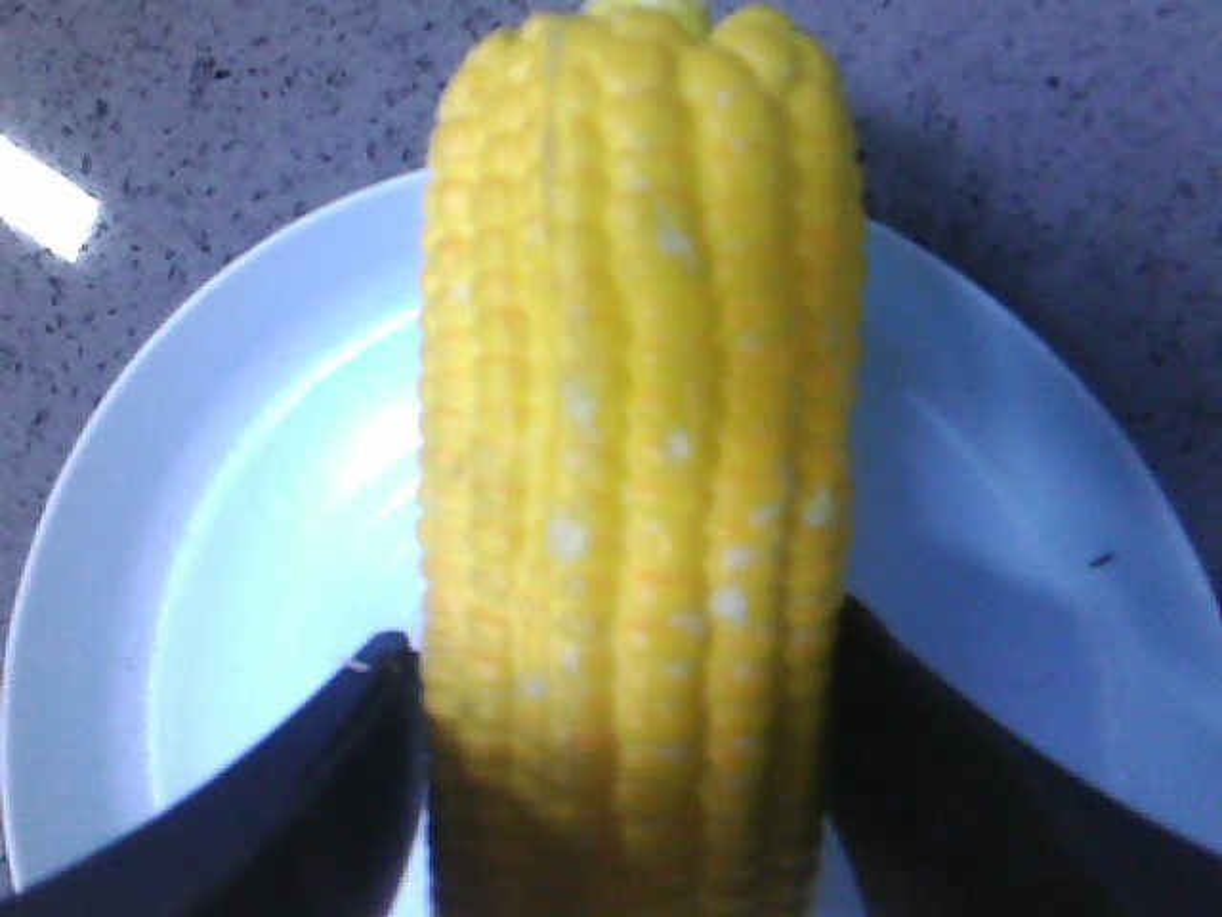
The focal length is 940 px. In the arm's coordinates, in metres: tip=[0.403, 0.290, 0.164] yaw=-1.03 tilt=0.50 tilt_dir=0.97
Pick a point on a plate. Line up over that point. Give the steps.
Plate: at (226, 545)
Where the gripper would land: (629, 694)
Offset right in the image ≈ -0.081 m
Offset up in the image ≈ 0.019 m
Image right, in the arm's axes = (cos(yaw), sin(yaw)) = (cos(-1.03), sin(-1.03)) = (0.515, -0.857)
Image up, in the arm's axes = (-sin(yaw), cos(yaw)) = (0.857, 0.515)
Move = offset right × image right + offset up × image up = -0.081 × (0.515, -0.857) + 0.019 × (0.857, 0.515) = (-0.025, 0.079) m
New position = tip + move = (0.403, 0.290) + (-0.025, 0.079) = (0.378, 0.369) m
Length of the move = √((-0.025)² + 0.079²) = 0.083 m
Lined up already (within 0.02 m)? 0.083 ≥ 0.02, so no
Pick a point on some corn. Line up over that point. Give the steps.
Corn: at (646, 234)
Where the gripper would land: (629, 694)
Offset right in the image ≈ 0.009 m
Offset up in the image ≈ 0.050 m
Image right, in the arm's axes = (cos(yaw), sin(yaw)) = (cos(-1.03), sin(-1.03)) = (0.515, -0.857)
Image up, in the arm's axes = (-sin(yaw), cos(yaw)) = (0.857, 0.515)
Move = offset right × image right + offset up × image up = 0.009 × (0.515, -0.857) + 0.050 × (0.857, 0.515) = (0.047, 0.018) m
New position = tip + move = (0.403, 0.290) + (0.047, 0.018) = (0.450, 0.308) m
Length of the move = √(0.047² + 0.018²) = 0.050 m
Lined up already (within 0.02 m)? 0.050 ≥ 0.02, so no
